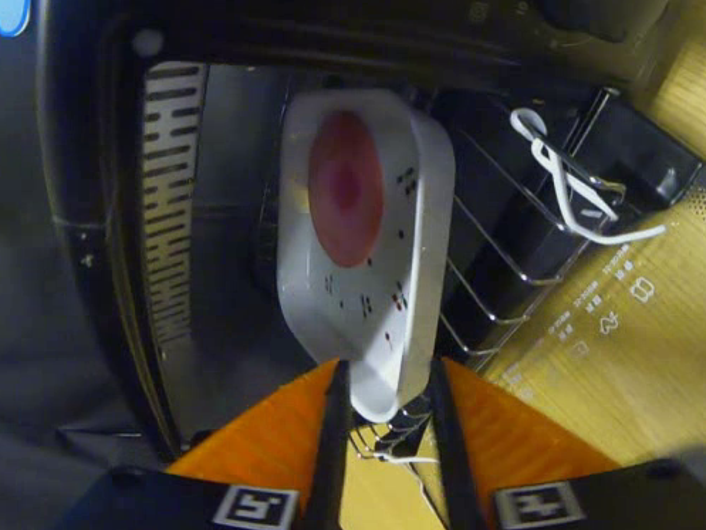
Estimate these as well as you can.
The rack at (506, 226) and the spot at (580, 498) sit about 119 mm from each other.
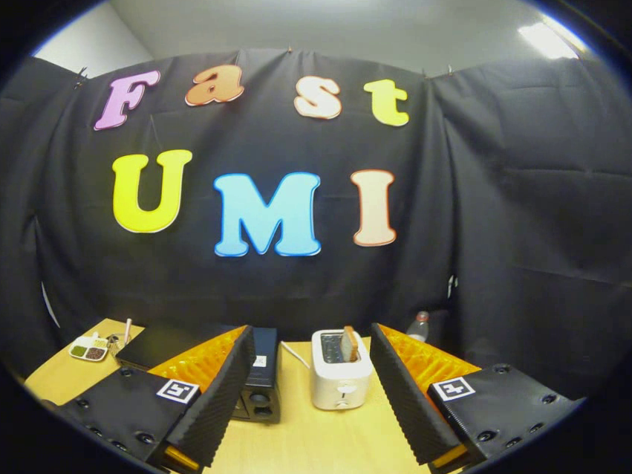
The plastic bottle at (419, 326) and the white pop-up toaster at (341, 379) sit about 477 mm from each other.
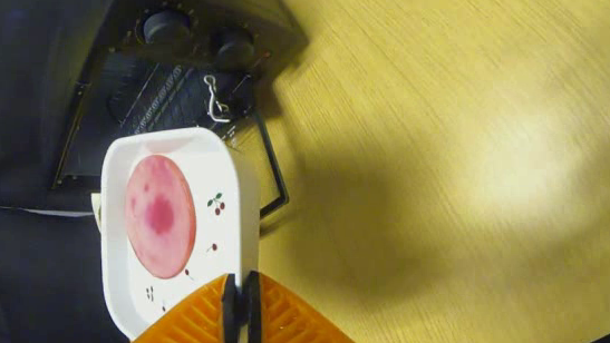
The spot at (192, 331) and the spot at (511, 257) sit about 179 mm from each other.
